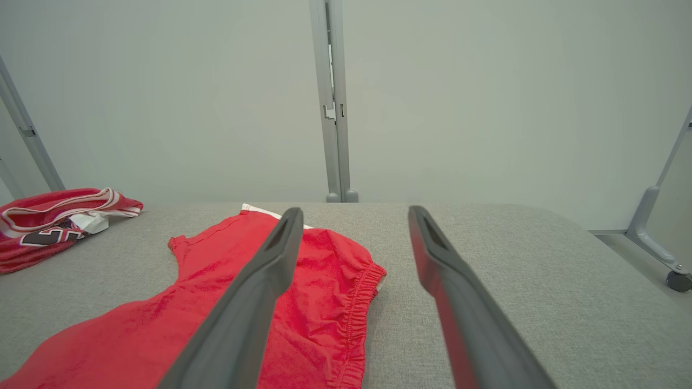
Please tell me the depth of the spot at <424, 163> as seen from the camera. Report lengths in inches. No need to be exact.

The depth is 30in.

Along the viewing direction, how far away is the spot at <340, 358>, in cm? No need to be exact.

Estimated at 19cm.

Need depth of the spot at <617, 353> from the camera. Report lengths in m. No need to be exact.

About 0.21m from the camera.

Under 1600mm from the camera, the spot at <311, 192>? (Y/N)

Y

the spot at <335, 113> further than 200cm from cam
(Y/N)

N

